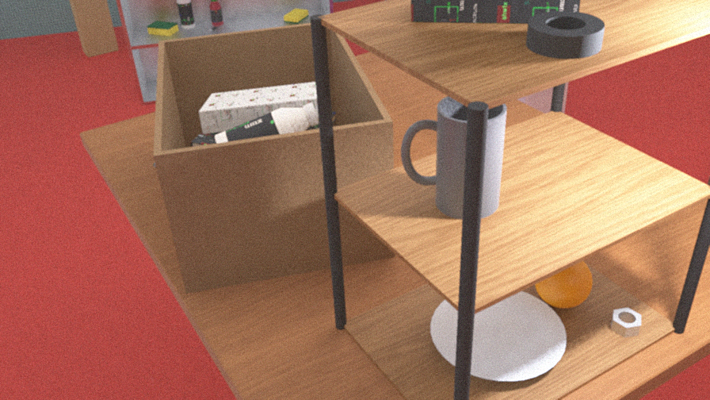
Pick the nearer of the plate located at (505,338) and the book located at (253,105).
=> plate
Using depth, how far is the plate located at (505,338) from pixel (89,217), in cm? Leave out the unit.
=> 179.4
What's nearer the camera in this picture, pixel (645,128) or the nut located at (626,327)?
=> nut located at (626,327)
